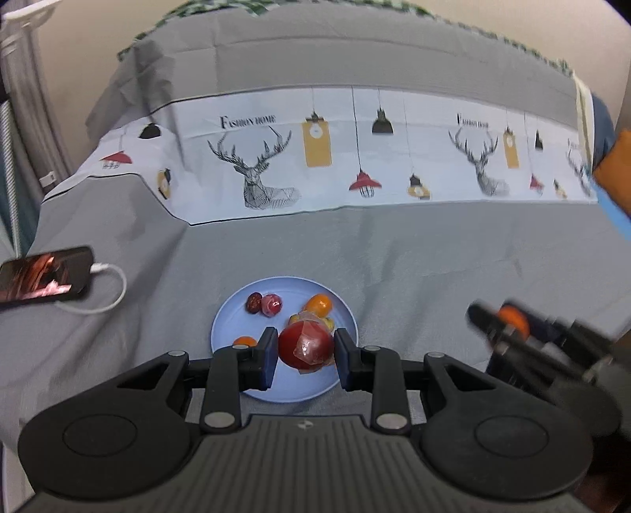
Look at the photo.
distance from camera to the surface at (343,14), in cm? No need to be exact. roughly 53 cm
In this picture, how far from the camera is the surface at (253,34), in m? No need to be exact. roughly 0.52 m
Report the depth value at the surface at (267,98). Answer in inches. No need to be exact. roughly 24 in
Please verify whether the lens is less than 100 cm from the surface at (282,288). yes
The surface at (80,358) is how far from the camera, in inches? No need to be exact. roughly 9 in
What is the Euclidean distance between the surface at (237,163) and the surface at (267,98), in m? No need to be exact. roughly 0.17 m
